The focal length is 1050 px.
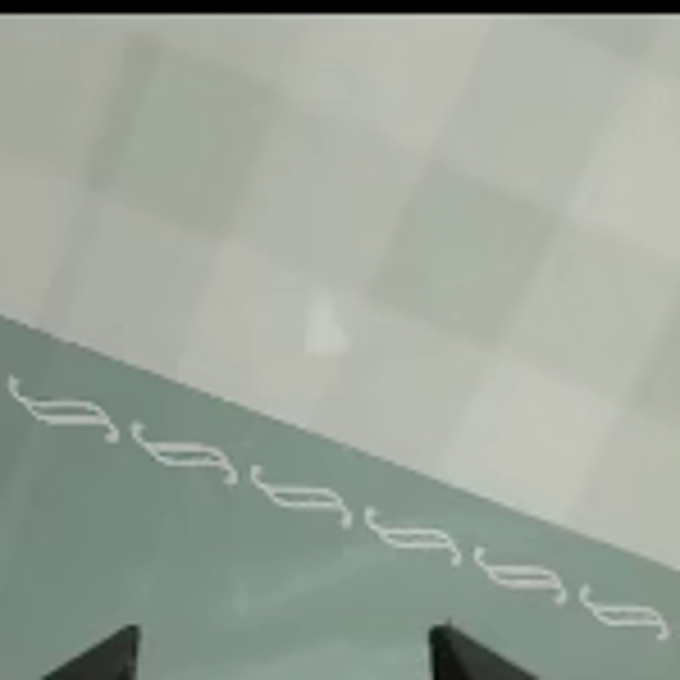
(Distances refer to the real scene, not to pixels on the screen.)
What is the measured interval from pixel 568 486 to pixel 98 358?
14.2 centimetres

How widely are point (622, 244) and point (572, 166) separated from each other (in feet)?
0.085

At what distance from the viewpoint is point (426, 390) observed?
0.299m

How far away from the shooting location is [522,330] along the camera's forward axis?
0.296 metres

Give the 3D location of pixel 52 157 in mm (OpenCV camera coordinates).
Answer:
(-74, -47, 272)

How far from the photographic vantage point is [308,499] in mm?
306

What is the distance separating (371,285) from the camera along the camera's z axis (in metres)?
0.289

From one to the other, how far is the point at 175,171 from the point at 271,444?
8.1 centimetres

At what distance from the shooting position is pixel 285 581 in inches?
12.33

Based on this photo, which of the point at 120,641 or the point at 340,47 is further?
the point at 340,47

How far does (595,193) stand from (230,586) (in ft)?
0.503

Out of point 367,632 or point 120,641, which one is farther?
point 367,632

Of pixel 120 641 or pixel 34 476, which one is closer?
pixel 120 641

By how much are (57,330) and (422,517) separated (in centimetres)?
11.9

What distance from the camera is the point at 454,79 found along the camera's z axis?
276 mm

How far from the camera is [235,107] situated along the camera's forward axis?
273 millimetres

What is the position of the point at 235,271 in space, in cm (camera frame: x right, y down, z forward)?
(-2.8, -1.8, 28.5)

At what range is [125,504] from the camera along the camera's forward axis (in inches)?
11.88

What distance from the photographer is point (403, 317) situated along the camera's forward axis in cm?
29.3

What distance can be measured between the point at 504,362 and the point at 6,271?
0.139 metres

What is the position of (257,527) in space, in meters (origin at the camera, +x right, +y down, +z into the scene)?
(-0.024, 0.056, 0.307)
